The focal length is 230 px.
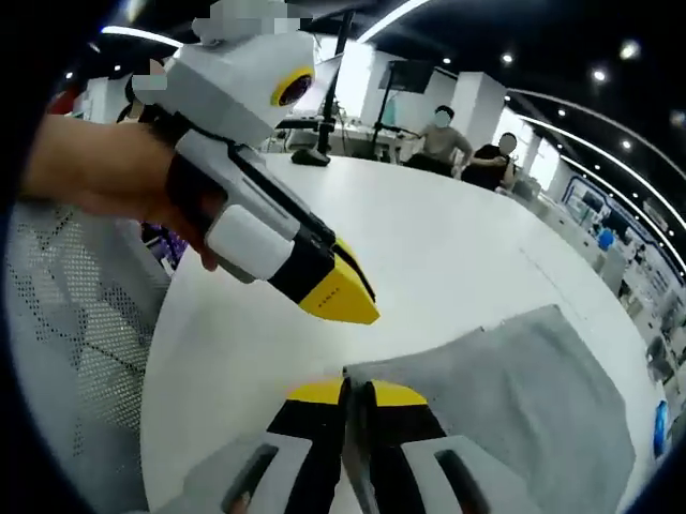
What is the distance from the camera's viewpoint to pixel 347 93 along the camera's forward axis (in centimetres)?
290.3

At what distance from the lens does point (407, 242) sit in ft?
0.950

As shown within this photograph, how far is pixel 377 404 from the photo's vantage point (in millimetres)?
81

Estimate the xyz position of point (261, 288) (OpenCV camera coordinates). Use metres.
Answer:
(-0.078, 0.014, 0.183)

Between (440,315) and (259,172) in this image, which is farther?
(440,315)

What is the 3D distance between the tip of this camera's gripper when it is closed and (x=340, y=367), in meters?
0.026

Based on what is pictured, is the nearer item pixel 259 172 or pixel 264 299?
pixel 259 172

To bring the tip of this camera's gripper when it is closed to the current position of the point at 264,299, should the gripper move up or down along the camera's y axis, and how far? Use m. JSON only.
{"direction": "up", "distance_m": 0.033}

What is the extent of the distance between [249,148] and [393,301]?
167mm

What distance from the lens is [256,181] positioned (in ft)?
0.355

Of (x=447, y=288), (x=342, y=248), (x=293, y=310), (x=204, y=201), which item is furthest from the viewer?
(x=447, y=288)

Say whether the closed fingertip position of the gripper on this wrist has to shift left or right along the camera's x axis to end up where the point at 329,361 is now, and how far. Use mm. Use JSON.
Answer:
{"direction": "left", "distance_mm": 27}

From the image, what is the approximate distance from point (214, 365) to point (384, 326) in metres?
0.130

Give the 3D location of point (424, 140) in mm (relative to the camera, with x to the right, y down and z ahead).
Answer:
(770, -1402, 2034)

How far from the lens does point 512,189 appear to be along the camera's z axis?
1.787 metres

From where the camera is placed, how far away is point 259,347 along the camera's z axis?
141 mm

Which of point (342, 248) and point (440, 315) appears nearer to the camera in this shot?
point (342, 248)

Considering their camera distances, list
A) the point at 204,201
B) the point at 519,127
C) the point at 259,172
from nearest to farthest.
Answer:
the point at 204,201 < the point at 259,172 < the point at 519,127

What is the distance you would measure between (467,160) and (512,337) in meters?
2.379

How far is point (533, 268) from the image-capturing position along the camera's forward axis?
0.334 metres

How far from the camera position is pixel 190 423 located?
0.281 feet

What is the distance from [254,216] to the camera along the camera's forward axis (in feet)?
0.268

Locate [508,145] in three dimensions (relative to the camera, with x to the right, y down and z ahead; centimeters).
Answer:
(143.8, -117.6, 147.6)

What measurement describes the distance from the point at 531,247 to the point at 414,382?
499 mm

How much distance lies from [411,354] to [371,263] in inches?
4.30

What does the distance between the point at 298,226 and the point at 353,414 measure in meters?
0.108

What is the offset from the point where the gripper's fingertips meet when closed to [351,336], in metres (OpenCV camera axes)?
(-0.012, -0.008, 0.036)
